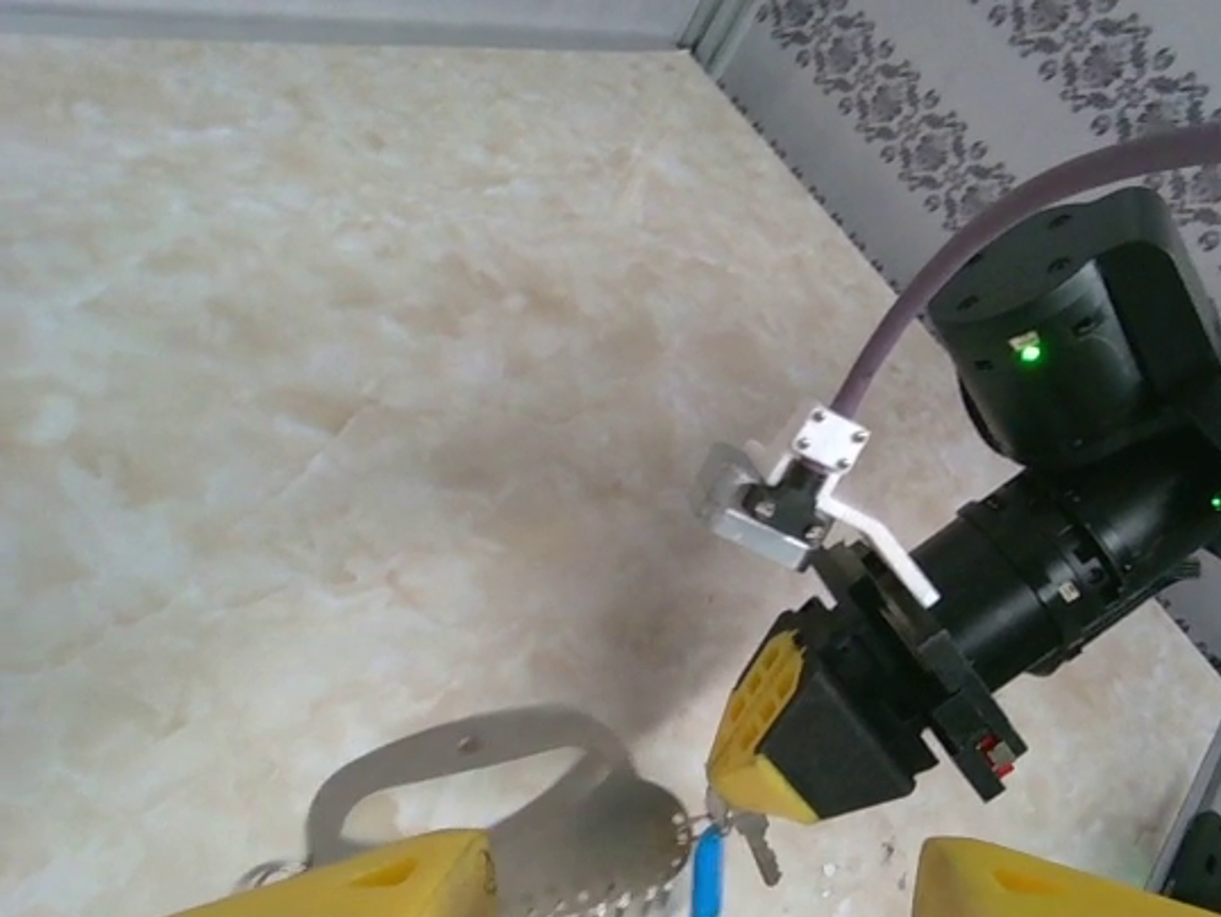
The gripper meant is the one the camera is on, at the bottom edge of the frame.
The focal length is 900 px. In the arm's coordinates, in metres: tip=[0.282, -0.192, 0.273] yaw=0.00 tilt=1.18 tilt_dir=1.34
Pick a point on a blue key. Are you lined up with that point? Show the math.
Blue key: pixel (706, 875)
Where the gripper would land if lowered vertically: below the image
Error right in the image ≈ 0.136 m
Error up in the image ≈ 0.091 m
Image right, in the arm's axes = (cos(yaw), sin(yaw)) = (cos(0.00), sin(0.00)) = (1.000, 0.000)
Image up, in the arm's axes = (-sin(yaw), cos(yaw)) = (0.000, 1.000)
Move = error right * image right + error up * image up = 0.136 * (1.000, 0.000) + 0.091 * (0.000, 1.000) = (0.136, 0.091) m
Target = tip + move = (0.282, -0.192) + (0.136, 0.091) = (0.418, -0.101) m
Length of the move = sqrt(0.136^2 + 0.091^2) = 0.164 m
Lined up (within 0.02 m)? 0.164 >= 0.02, so no
